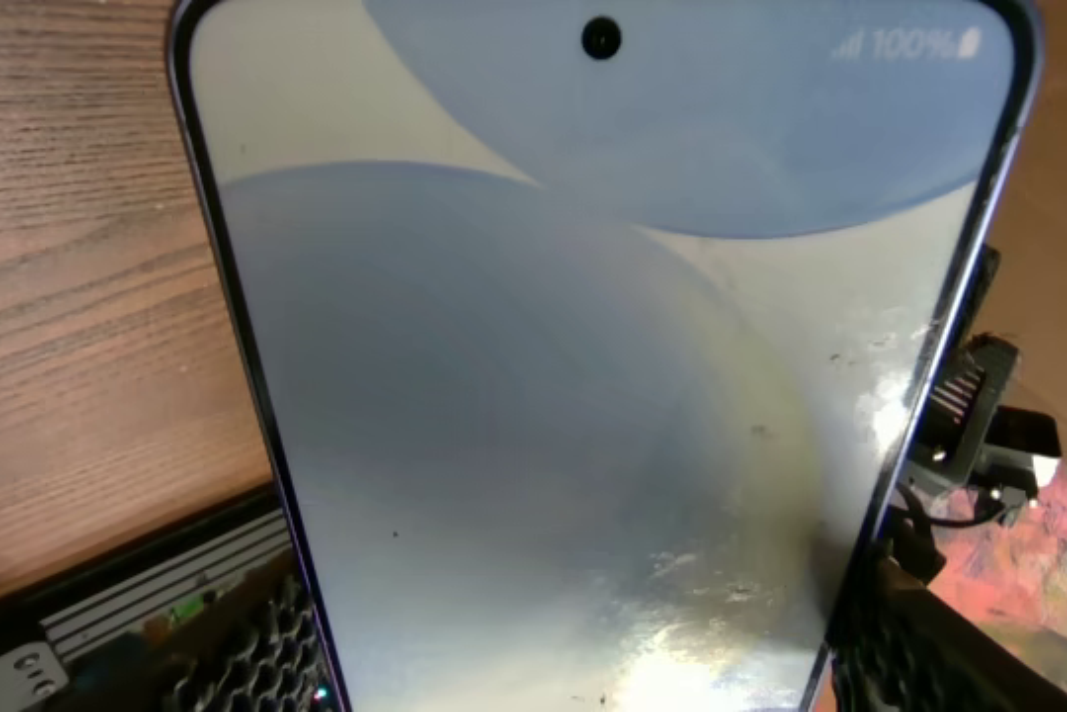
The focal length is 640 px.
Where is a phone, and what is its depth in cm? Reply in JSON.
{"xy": [591, 355], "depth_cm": 7.2}
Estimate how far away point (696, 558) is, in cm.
8.4
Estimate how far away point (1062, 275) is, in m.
0.770
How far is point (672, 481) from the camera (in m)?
0.079
